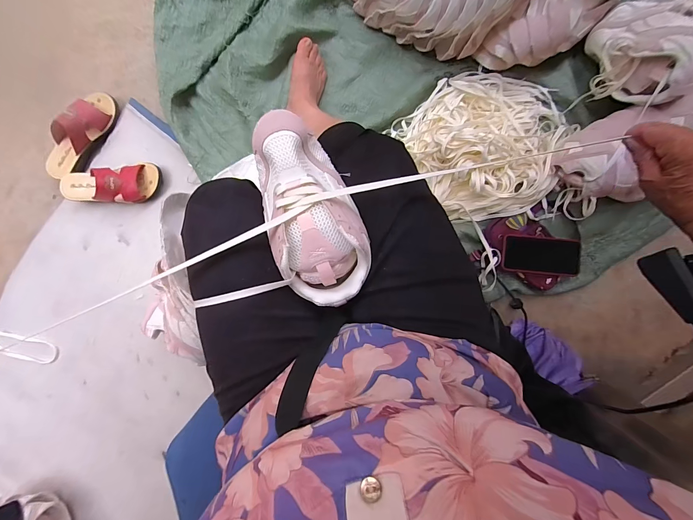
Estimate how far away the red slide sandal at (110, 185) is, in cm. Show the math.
Opposite edges: (59, 182), (160, 182)
Real span ~ 23.4 cm
Span in pixels = 160 - 59 = 101 px
Focal length ~ 310 px
Depth = focal length * real span / span in pixels = 310 * 23.4 / 101 = 71.8 cm
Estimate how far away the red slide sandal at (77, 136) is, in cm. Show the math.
Opposite edges: (107, 93), (47, 174)
Real span ~ 23.5 cm
Span in pixels = sqrt((107 - 47)**2 + (174 - 93)**2) = 101 px
Depth = focal length * real span / span in pixels = 310 * 23.5 / 101 = 72.1 cm
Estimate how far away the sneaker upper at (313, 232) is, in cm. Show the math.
Opposite edges: (264, 114), (345, 303)
Real span ~ 23.7 cm
Span in pixels = sqrt((345 - 264)**2 + (303 - 114)**2) = 206 px
Depth = focal length * real span / span in pixels = 310 * 23.7 / 206 = 35.7 cm
